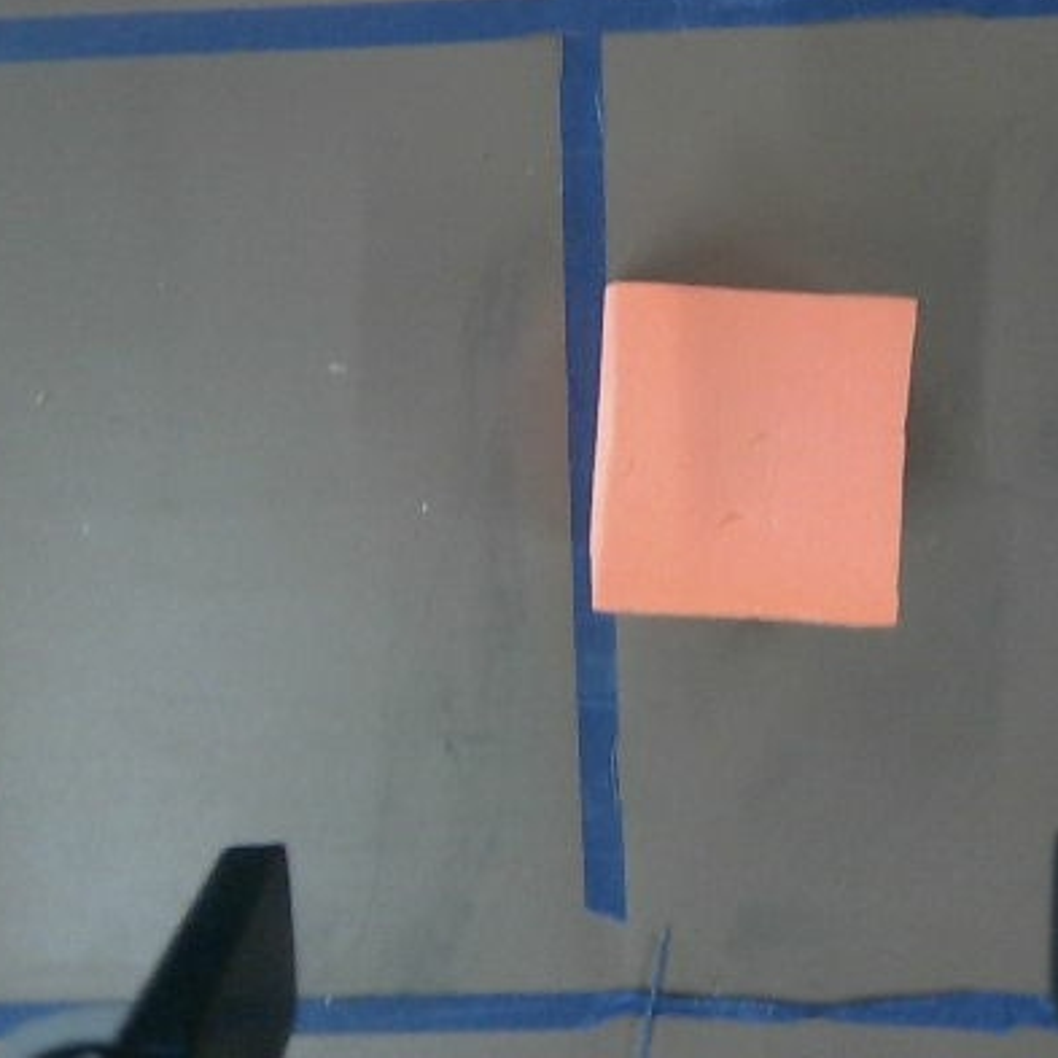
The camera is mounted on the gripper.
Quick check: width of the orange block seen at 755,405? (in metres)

0.057 m.

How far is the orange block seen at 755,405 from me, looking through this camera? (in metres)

0.237 m.

